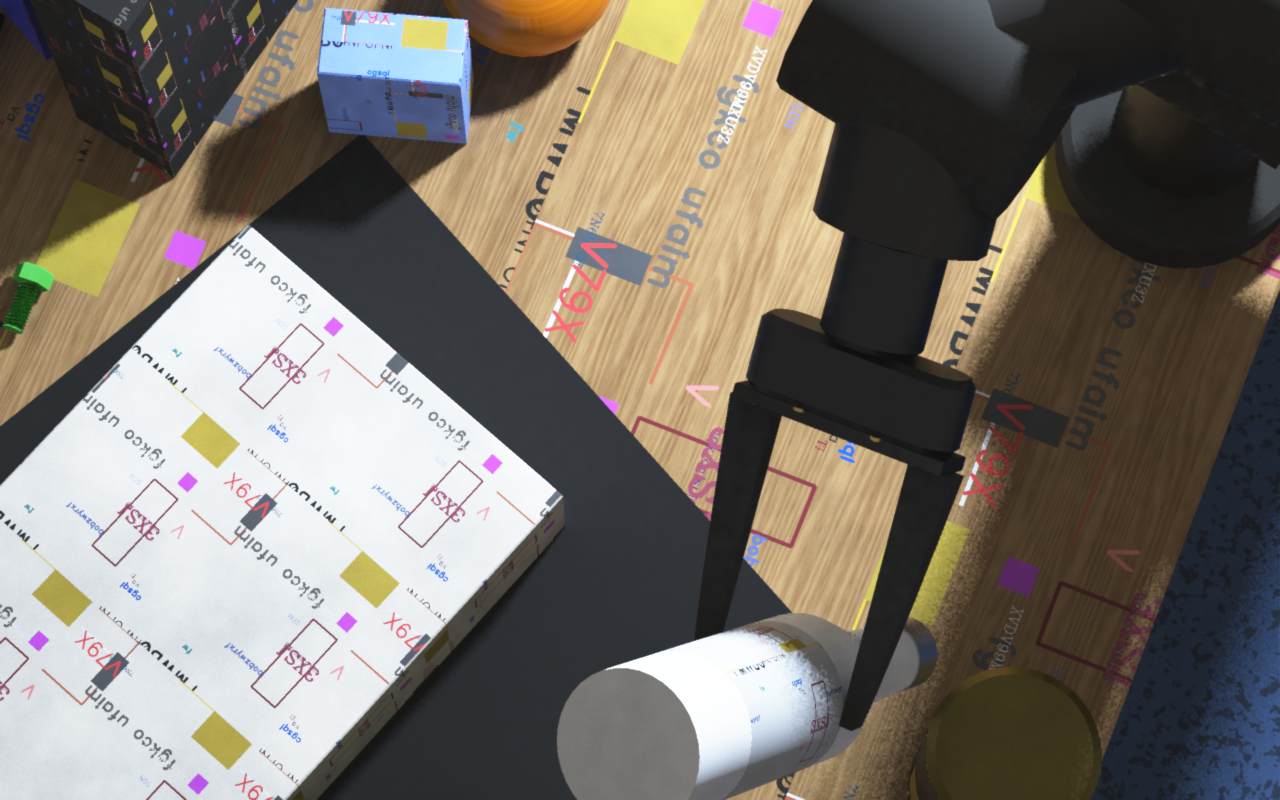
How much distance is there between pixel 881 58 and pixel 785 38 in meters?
0.412

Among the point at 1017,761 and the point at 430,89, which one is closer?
the point at 1017,761

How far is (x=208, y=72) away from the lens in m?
1.793

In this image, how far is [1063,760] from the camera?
1.660m

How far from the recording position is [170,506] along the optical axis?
1735mm

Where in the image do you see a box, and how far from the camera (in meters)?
(396,75), 1.765 meters

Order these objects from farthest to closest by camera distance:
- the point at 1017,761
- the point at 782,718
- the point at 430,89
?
the point at 430,89
the point at 1017,761
the point at 782,718

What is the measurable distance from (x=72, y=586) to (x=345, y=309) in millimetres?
171

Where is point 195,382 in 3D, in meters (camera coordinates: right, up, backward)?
(-0.195, 0.008, -1.750)

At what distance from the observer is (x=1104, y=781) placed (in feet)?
7.816

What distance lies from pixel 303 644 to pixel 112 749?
0.093 metres

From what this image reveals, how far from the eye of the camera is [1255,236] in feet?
5.927

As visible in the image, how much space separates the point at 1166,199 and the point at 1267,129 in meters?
0.159

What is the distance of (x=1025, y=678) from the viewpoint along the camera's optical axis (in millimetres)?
1669

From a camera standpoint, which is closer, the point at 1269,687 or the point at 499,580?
the point at 499,580

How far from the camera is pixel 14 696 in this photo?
1713mm

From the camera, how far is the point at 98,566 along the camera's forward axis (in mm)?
1728

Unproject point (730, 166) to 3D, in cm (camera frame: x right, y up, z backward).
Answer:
(4.2, 10.8, -184.2)
